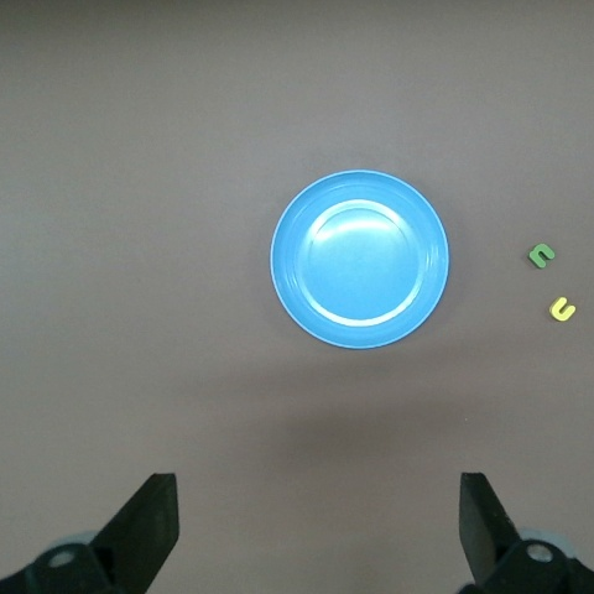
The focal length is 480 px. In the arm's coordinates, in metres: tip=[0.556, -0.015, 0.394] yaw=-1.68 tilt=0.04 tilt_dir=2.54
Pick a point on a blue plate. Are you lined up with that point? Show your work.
Blue plate: pixel (359, 259)
Spot straight below the gripper: (348, 314)
Gap right in the image ≈ 0.014 m
Gap up in the image ≈ 0.063 m
Image right, in the arm's axes = (cos(yaw), sin(yaw)) = (cos(-1.68), sin(-1.68)) = (-0.109, -0.994)
Image up, in the arm's axes = (-sin(yaw), cos(yaw)) = (0.994, -0.109)
Move = gap right * image right + gap up * image up = 0.014 * (-0.109, -0.994) + 0.063 * (0.994, -0.109) = (0.061, -0.021) m
Target = tip + move = (0.556, -0.015) + (0.061, -0.021) = (0.617, -0.036) m
Distance to move = sqrt(0.061^2 + (-0.021)^2) = 0.065 m
Lined up (within 0.02 m)? 0.065 >= 0.02, so no
